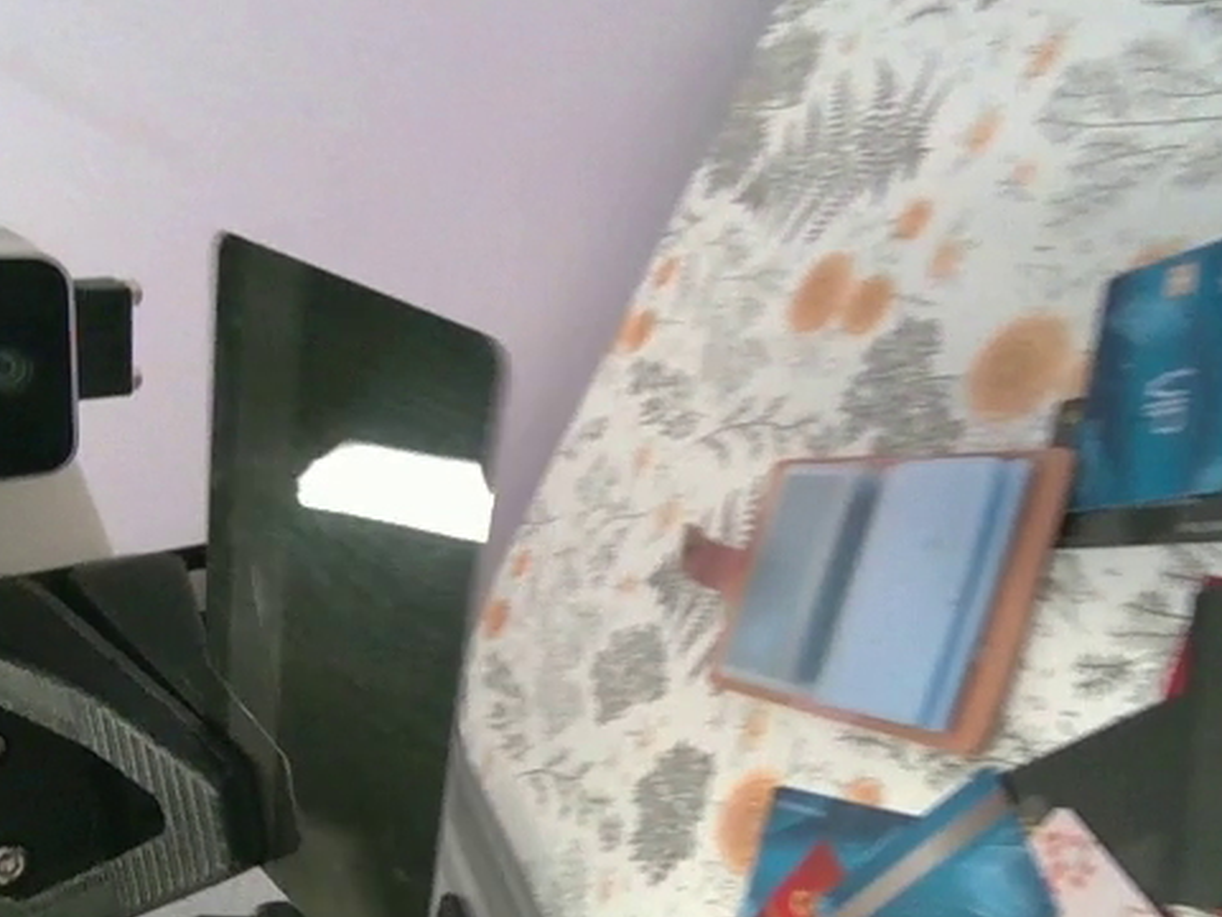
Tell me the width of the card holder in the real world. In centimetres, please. about 10.1 cm
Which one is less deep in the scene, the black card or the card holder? the black card
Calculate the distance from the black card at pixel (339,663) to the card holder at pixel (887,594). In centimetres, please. about 30.1 cm
